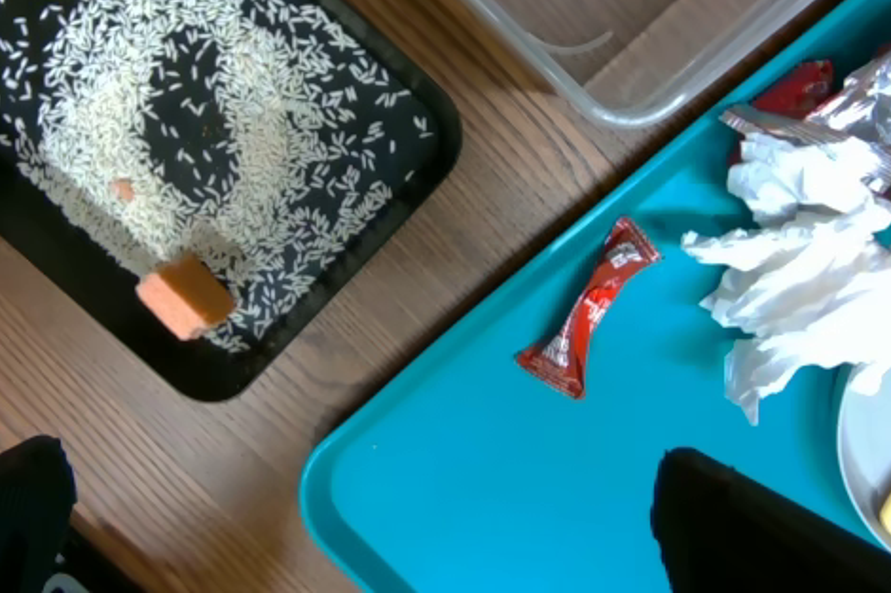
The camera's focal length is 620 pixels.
Question: How far should the hand move laterally to line up with the orange cube at [186, 296] (cm)? Positive means right.
Answer: -8.3

Question: Estimate how far from the lens the orange cube at [186, 296] is. In cm, please.
Answer: 29.0

